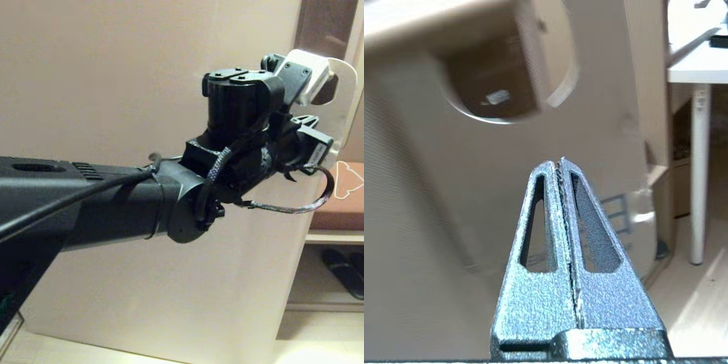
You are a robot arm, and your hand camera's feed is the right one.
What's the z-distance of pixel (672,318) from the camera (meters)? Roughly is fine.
1.08m from the camera.
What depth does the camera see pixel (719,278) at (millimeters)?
It's about 1155mm away.
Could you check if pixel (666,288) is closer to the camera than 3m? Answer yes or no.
Yes.
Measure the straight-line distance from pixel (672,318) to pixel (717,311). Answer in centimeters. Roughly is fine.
14cm
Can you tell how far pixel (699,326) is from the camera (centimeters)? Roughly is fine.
Around 104cm.
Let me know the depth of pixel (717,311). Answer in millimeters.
Around 1067mm.
